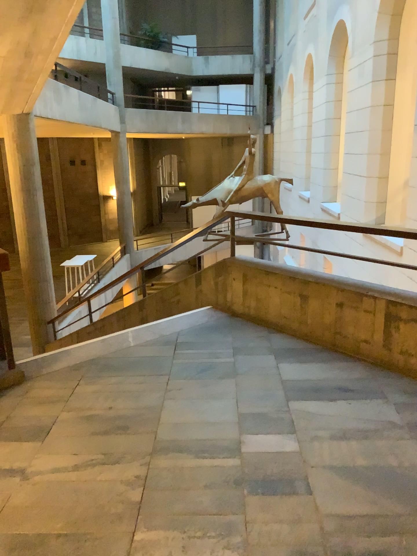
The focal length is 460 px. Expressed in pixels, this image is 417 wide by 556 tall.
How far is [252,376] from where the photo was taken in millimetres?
3119

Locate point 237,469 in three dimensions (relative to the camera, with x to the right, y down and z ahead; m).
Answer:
(0.14, 0.94, 2.21)

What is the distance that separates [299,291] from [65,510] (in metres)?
2.36

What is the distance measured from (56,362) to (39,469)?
1.19 m

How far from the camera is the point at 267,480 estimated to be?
2.13m

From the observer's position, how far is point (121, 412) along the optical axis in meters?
2.71

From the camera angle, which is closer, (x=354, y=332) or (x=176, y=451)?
(x=176, y=451)

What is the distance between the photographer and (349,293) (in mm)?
3320

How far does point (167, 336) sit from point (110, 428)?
1.31 m

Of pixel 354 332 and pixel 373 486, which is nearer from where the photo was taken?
pixel 373 486

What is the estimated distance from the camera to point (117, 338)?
380 cm

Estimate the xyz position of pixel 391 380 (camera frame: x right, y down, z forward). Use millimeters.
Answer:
(1183, 698, 2979)

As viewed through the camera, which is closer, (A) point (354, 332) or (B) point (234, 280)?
(A) point (354, 332)

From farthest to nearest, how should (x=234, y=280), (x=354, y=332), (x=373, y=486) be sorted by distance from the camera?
(x=234, y=280) > (x=354, y=332) > (x=373, y=486)

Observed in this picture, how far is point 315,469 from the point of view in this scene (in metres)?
2.19

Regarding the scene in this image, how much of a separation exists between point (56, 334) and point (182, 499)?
2287 millimetres

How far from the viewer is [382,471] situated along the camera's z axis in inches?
84.7

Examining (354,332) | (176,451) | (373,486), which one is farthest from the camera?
(354,332)

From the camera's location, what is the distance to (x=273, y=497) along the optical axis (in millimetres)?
2023

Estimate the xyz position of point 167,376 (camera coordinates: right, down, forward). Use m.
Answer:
(-0.28, 0.71, 3.15)

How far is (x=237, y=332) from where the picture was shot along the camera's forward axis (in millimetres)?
3883

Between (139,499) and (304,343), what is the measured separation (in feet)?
6.58

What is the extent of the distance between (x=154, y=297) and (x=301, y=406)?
99.3 inches
